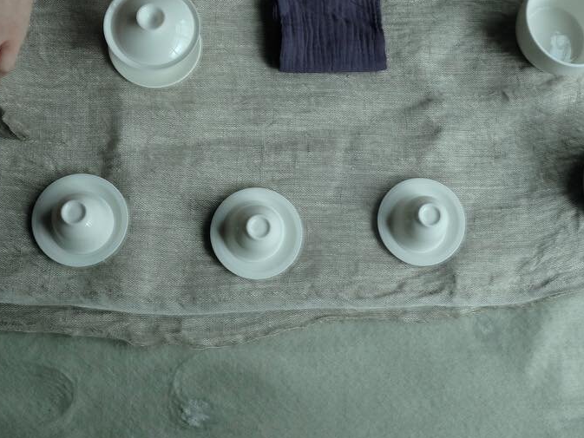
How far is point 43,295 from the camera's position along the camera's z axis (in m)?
0.88

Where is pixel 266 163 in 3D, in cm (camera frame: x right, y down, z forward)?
(-3, -7, 92)

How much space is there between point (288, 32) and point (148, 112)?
0.19m

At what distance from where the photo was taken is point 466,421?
0.93 m

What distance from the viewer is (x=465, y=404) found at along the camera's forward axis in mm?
933

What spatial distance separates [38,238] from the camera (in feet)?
2.87

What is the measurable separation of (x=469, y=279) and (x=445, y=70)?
268 millimetres

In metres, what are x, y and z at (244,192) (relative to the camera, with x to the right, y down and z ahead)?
(-0.05, -0.03, 0.89)

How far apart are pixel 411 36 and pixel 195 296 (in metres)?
0.42

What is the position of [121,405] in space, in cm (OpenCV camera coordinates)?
(-20, 22, 92)

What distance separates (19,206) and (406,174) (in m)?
0.45

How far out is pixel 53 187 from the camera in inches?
34.7

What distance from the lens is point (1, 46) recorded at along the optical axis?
2.51 feet

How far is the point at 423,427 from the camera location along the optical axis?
3.04 ft

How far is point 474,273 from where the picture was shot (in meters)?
0.91

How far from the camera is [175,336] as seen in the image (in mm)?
917

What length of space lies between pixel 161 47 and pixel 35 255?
0.90 feet

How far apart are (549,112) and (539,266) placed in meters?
0.20
